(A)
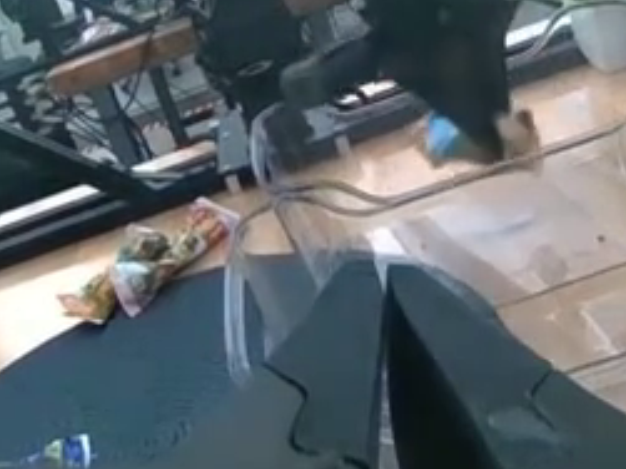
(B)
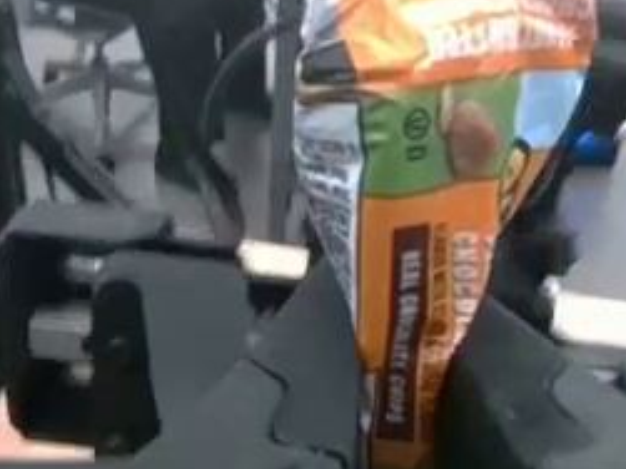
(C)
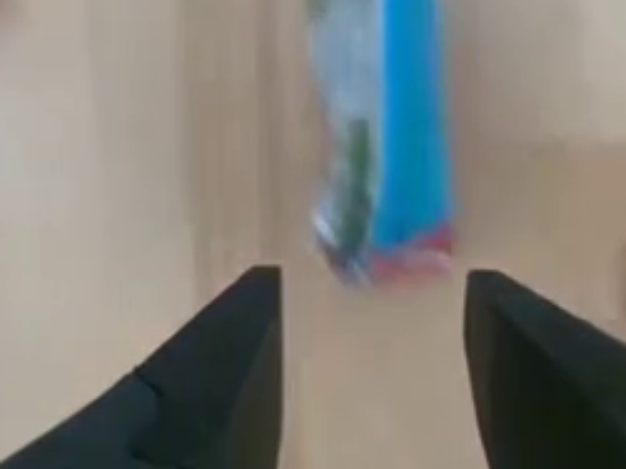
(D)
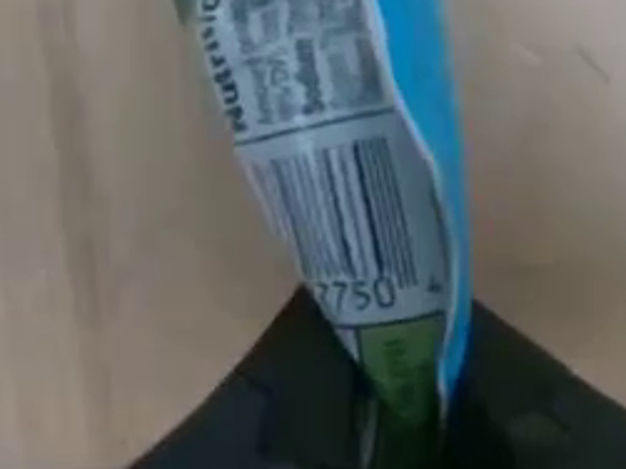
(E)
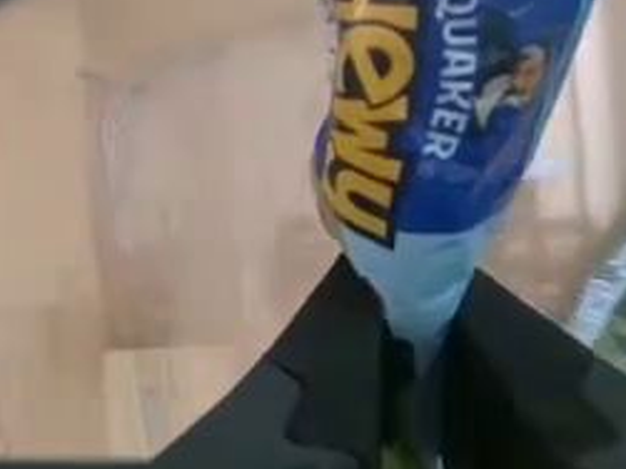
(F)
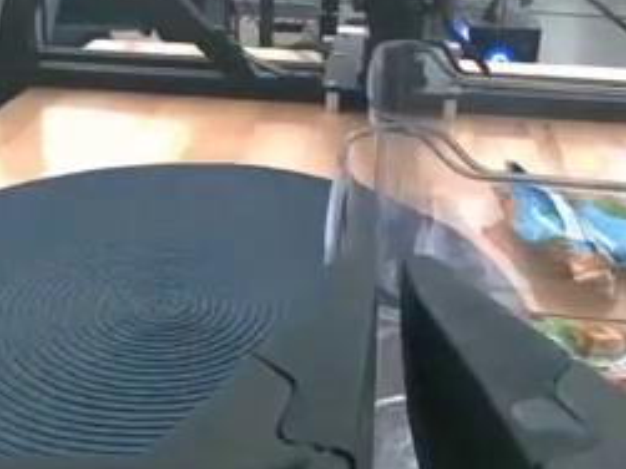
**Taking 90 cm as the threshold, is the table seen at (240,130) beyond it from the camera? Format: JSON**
{"value": false}

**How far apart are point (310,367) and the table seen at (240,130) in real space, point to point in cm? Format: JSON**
{"value_cm": 61.5}

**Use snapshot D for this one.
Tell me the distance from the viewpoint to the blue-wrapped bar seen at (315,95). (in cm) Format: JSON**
{"value_cm": 7.0}

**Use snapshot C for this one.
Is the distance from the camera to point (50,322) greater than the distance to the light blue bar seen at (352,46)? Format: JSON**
{"value": true}

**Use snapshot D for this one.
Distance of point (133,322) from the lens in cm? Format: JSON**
{"value_cm": 11.4}

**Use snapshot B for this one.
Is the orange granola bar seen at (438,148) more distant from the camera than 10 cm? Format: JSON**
{"value": false}

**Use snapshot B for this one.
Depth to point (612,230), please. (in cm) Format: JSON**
{"value_cm": 243.7}

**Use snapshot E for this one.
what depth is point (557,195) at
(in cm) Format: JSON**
{"value_cm": 23.4}

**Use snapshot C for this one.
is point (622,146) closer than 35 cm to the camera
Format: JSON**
{"value": true}

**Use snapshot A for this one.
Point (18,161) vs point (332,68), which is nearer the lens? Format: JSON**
{"value": "point (332,68)"}

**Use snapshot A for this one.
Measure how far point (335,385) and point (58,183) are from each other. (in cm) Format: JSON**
{"value_cm": 76.1}

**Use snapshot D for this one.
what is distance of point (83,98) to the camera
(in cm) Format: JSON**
{"value_cm": 10.7}

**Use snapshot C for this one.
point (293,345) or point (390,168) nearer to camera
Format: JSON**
{"value": "point (390,168)"}

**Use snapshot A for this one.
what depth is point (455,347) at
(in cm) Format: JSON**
{"value_cm": 7.9}

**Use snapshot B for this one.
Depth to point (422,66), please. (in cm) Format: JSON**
{"value_cm": 7.3}

